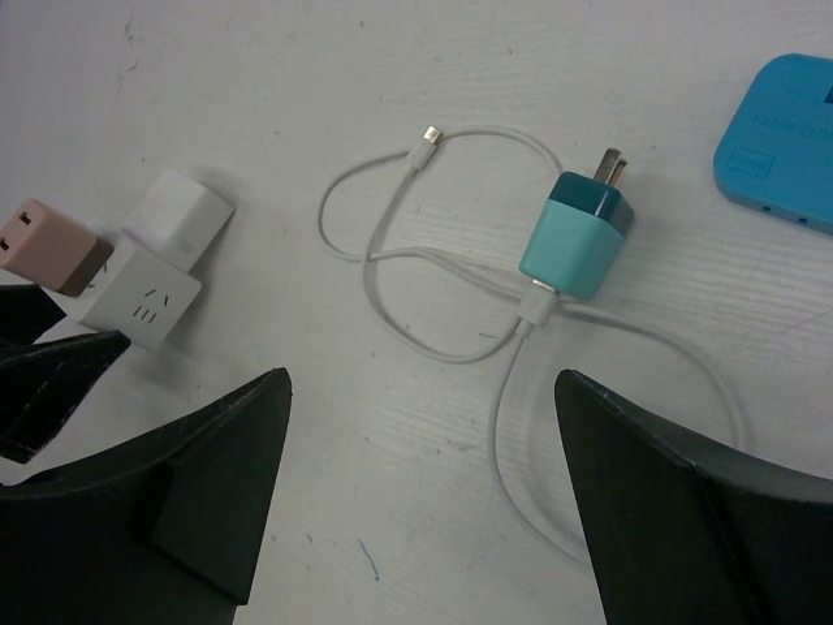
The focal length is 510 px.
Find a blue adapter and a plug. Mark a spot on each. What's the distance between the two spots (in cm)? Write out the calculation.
Blue adapter: at (773, 156), depth ≈ 18.7 cm
Plug: at (586, 220), depth ≈ 19.6 cm
Gap in the image plane ≈ 7.0 cm
Depth gap = 19.6 − 18.7 = 0.9 cm
Distance = √(gap in the image plane² + depth gap²) = √(7.0² + 0.9²) = 7.1 cm
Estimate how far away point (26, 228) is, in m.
0.274
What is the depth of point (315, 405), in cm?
31.3
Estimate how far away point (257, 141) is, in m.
0.355
